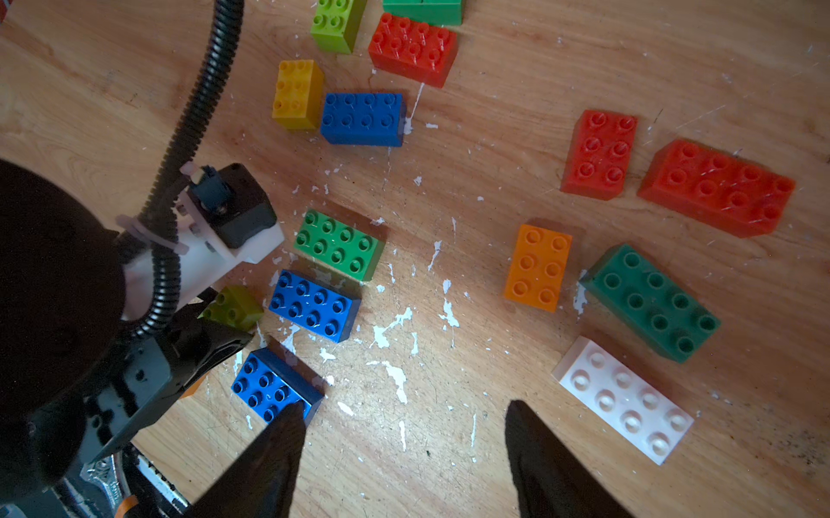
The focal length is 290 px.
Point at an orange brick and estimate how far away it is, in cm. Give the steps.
Pixel: (539, 266)
Edge pixels: (529, 305), (547, 229)
Apparent span = sqrt((547 - 529)^2 + (305 - 229)^2) = 78 px
Physical span: about 4.8 cm
Depth = focal length * physical span / apparent span = 290 * 4.8 / 78 = 17.8 cm
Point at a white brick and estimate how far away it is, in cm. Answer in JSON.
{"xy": [623, 399], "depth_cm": 17.0}
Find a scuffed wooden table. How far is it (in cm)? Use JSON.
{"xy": [485, 148], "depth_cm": 22.4}
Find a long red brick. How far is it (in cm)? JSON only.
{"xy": [716, 185], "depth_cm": 16.9}
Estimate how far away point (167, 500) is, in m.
0.253
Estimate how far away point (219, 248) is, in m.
0.158
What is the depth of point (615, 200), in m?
0.200
